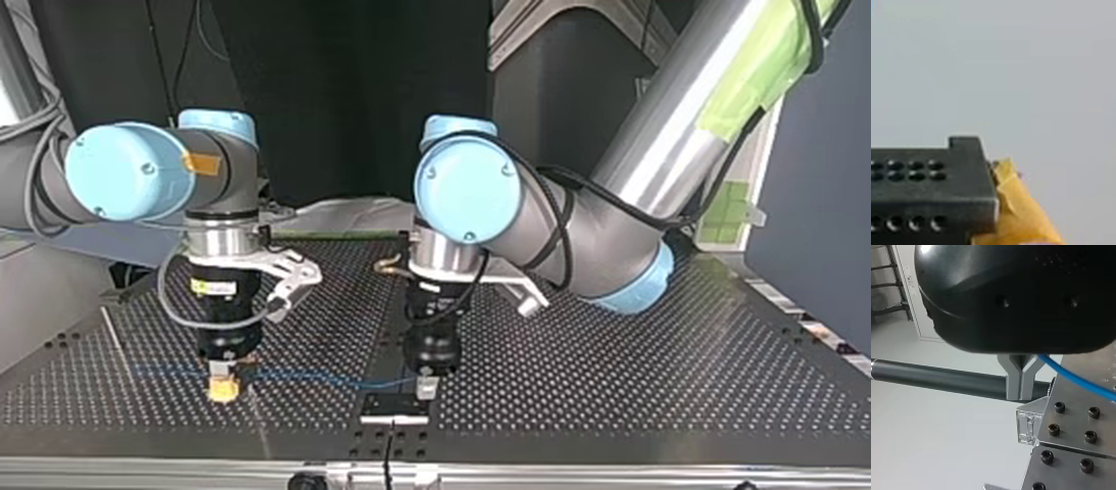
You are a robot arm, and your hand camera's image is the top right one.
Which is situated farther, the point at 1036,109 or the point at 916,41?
the point at 1036,109

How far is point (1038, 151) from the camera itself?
1.171 metres

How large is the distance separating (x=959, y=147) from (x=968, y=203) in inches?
0.74

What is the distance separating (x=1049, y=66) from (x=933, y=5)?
259 millimetres

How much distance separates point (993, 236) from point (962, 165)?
0.052 ft

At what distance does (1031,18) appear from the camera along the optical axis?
102.2 cm

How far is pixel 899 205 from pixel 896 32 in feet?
2.640

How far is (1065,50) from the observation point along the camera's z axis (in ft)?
3.556

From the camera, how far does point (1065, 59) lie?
3.585 ft

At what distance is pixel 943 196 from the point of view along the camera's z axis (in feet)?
0.388

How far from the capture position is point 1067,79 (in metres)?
1.116

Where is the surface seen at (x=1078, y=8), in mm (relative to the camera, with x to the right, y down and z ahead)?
(125, -172, 1050)

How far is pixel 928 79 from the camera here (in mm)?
955

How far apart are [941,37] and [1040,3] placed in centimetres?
17.0

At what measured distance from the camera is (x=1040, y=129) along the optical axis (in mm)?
1149

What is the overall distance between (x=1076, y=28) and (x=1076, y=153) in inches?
9.33

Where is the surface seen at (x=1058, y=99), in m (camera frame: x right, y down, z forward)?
(0.103, -0.037, 1.131)

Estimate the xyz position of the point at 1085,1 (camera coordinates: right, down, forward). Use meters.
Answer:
(0.135, -0.182, 1.048)

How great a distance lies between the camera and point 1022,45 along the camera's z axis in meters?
1.038

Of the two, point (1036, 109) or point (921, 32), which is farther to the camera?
point (1036, 109)
